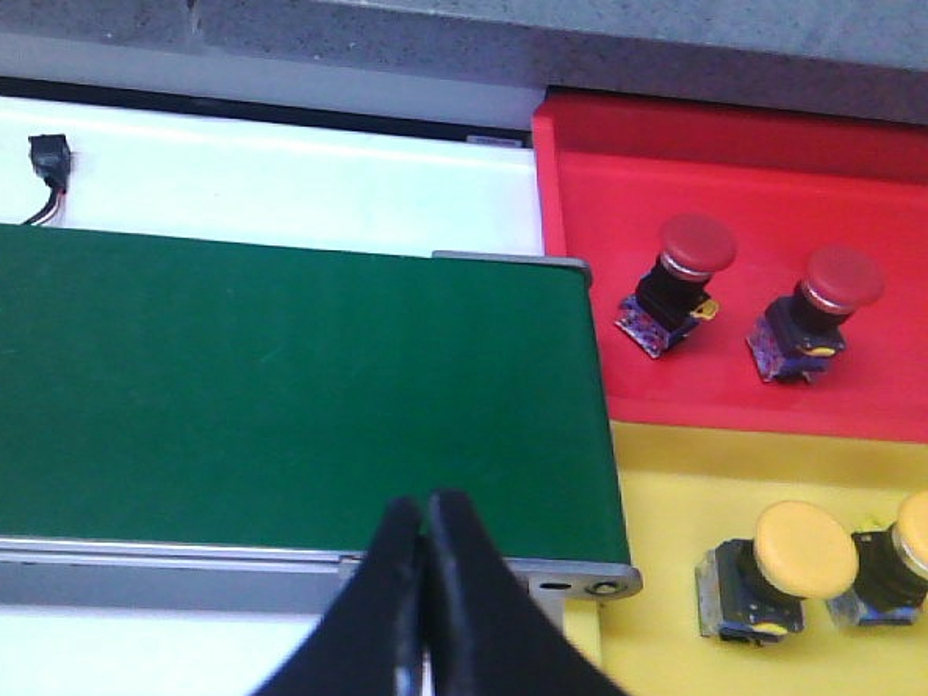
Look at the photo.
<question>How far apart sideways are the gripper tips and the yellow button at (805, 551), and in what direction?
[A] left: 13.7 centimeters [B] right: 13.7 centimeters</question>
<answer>B</answer>
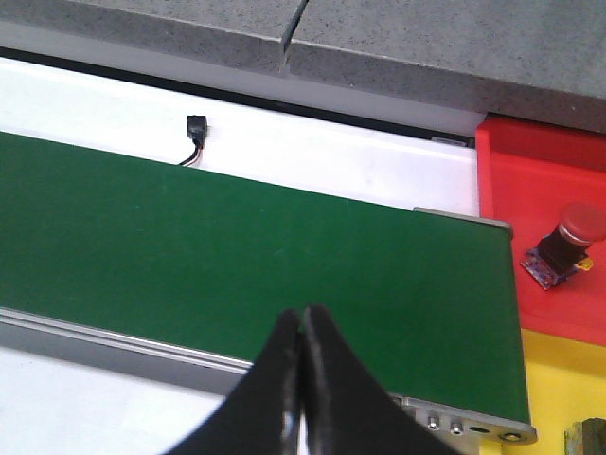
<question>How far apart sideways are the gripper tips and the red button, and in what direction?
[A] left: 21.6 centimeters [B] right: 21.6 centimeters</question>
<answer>B</answer>
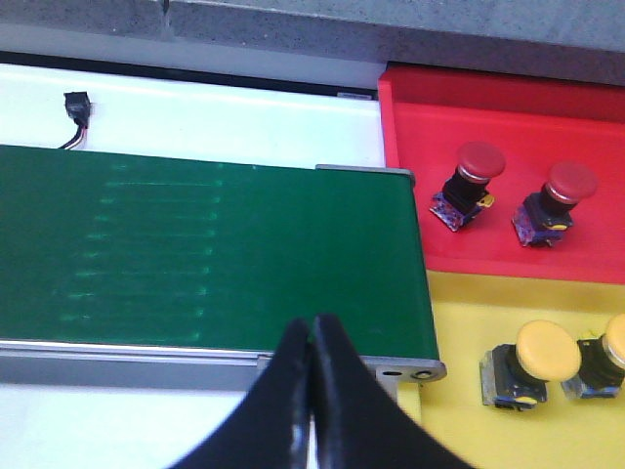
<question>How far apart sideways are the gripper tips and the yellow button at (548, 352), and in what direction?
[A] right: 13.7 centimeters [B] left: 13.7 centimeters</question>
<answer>A</answer>
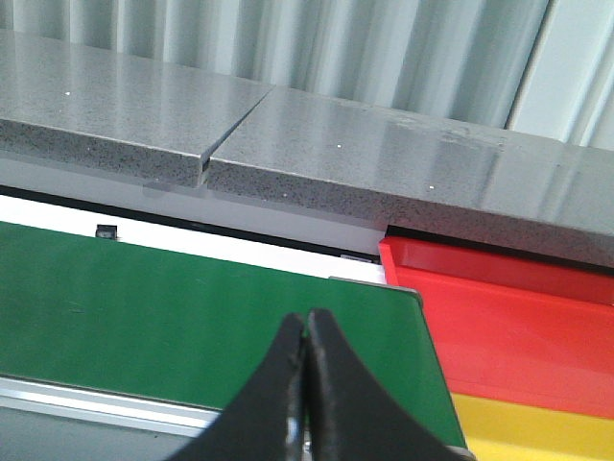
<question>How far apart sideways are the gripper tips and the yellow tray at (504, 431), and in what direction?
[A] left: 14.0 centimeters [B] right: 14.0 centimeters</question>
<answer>B</answer>
